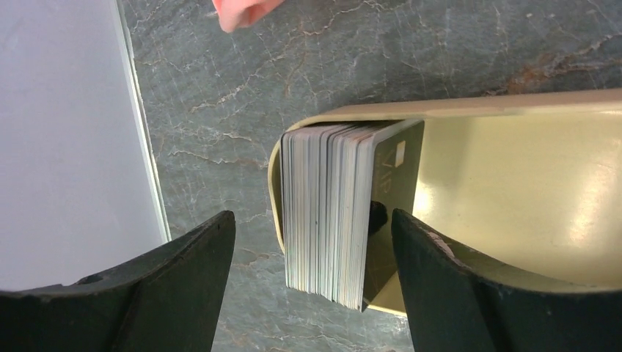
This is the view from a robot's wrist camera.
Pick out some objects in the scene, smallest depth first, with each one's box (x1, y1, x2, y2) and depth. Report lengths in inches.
- beige plastic bin: [268, 89, 622, 315], 5.8 in
- white board: [0, 0, 169, 290], 11.7 in

